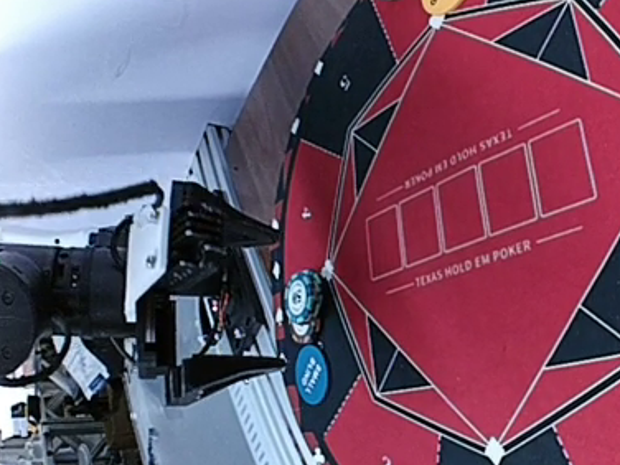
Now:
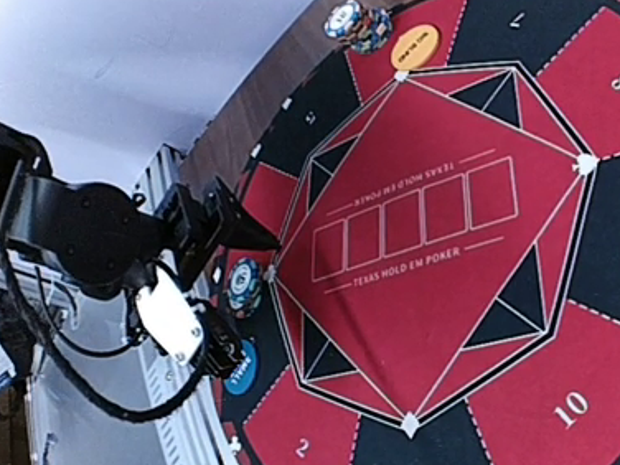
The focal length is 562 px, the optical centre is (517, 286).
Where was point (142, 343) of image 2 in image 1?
[218, 342]
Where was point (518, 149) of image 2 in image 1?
[588, 108]
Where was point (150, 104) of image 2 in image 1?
[183, 88]
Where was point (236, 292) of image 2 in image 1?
[294, 296]
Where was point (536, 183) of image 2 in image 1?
[616, 154]
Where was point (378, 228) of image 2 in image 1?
[434, 215]
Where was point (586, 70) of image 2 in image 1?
out of view
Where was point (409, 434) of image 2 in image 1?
[495, 462]
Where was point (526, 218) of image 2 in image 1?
[608, 201]
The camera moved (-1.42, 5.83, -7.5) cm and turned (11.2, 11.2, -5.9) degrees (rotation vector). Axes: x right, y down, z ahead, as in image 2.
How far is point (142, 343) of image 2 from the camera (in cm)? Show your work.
In image 1: (218, 342)
Lens distortion: too large to triangulate
Depth by eye ≈ 54.1 cm
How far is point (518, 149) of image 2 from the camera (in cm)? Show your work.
In image 1: (588, 108)
Lens distortion: too large to triangulate
Depth by eye ≈ 37.5 cm
